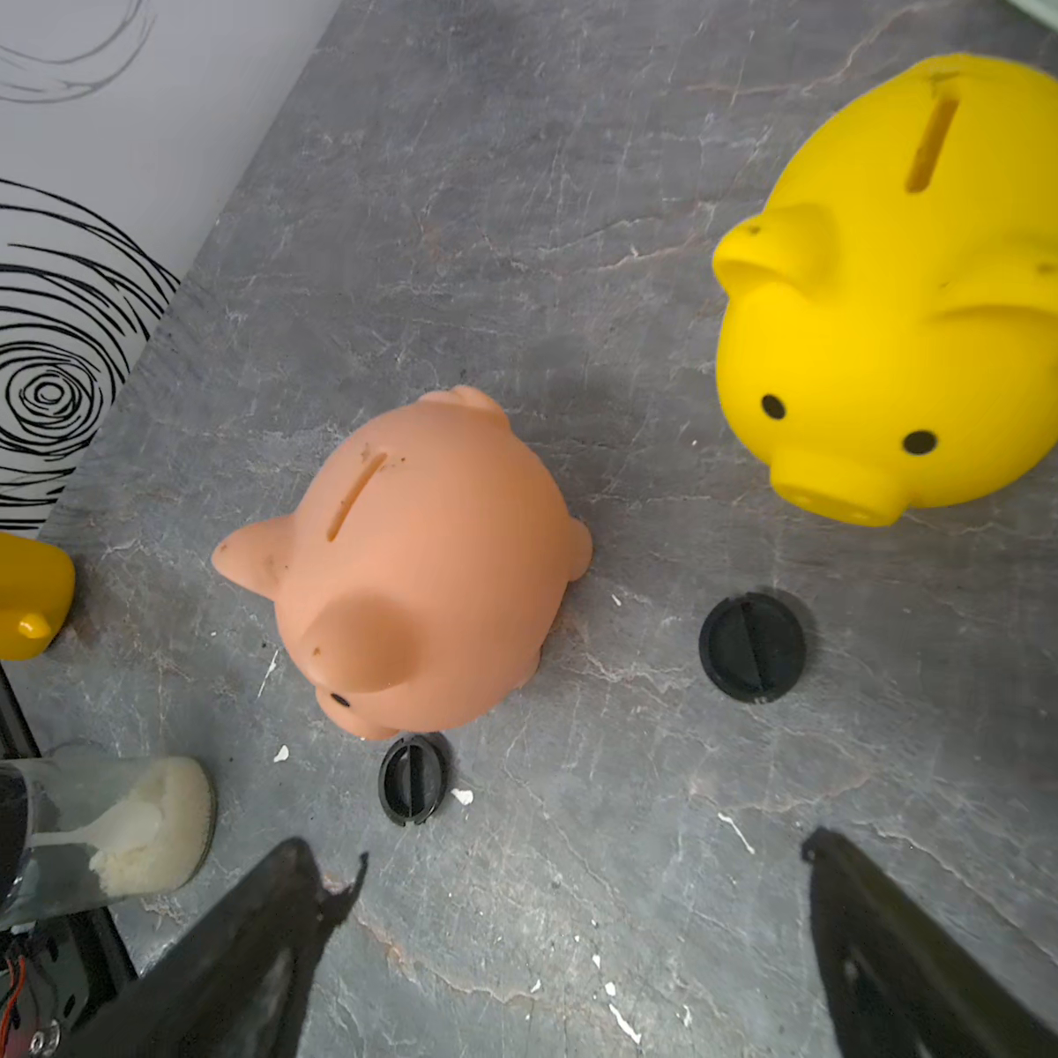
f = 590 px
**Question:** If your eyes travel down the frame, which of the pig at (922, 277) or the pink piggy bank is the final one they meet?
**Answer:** the pink piggy bank

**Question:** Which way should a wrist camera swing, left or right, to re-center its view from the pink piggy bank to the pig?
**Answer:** right

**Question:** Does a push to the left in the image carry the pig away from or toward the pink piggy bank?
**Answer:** toward

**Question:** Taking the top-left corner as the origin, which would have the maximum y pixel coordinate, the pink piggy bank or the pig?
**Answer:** the pink piggy bank

